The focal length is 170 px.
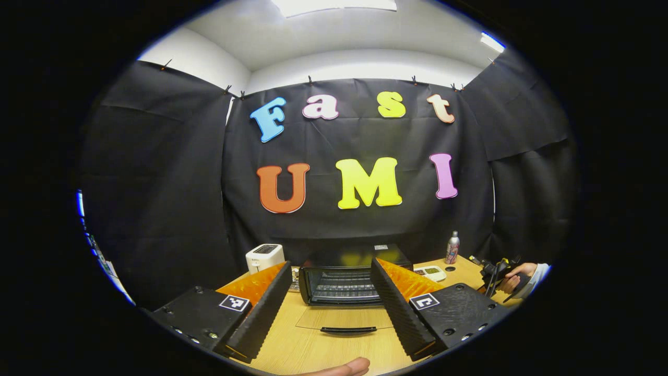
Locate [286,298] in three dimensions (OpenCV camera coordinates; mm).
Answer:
(-157, 425, 453)

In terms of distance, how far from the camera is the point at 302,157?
0.878 metres

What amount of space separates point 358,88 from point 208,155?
1.027m

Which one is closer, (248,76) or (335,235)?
(335,235)

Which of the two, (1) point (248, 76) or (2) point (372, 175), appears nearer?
(2) point (372, 175)

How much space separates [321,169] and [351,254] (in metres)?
0.519

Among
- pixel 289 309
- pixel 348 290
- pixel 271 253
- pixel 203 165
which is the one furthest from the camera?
pixel 203 165

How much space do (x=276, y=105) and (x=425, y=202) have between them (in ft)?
3.643

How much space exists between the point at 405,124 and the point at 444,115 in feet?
1.137

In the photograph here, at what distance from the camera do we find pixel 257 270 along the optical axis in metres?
0.534

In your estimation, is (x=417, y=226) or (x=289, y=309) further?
(x=417, y=226)

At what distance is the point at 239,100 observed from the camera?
0.911 metres

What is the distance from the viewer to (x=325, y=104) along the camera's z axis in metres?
0.903

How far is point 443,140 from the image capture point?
0.800 meters

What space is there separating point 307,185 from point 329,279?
1.704 ft

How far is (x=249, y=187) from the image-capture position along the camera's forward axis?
0.857 metres

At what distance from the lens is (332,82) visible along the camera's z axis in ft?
2.976

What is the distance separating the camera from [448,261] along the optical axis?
54.7cm

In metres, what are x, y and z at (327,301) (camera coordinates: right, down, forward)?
(-0.011, 0.386, 0.415)

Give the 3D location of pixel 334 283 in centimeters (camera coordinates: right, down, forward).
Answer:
(1.1, 37.8, 52.3)

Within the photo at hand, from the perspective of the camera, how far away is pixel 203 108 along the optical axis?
0.634 m

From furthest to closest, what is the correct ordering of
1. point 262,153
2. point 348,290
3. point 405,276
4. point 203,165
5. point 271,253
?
1. point 262,153
2. point 203,165
3. point 271,253
4. point 348,290
5. point 405,276

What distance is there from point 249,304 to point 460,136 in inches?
46.90
